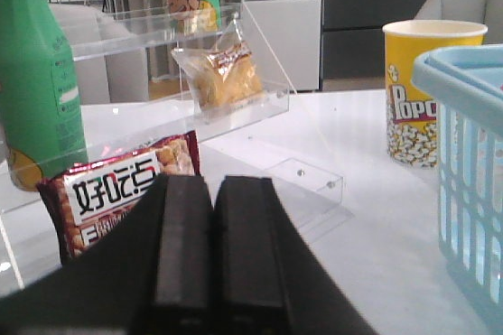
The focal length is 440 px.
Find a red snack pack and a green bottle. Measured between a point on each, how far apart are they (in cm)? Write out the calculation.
Red snack pack: pixel (88, 198), depth ≈ 34.3 cm
Green bottle: pixel (30, 60), depth ≈ 34.3 cm
Difference in the image plane ≈ 11.5 cm
Depth difference = 34.3 − 34.3 = 0.0 cm
Total distance = √(difference in the image plane² + depth difference²) = √(11.5² + 0.0²) = 11.5 cm
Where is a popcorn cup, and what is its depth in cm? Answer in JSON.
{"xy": [411, 110], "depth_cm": 56.8}
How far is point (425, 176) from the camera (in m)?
0.567
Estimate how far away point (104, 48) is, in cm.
45.7
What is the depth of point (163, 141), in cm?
39.3
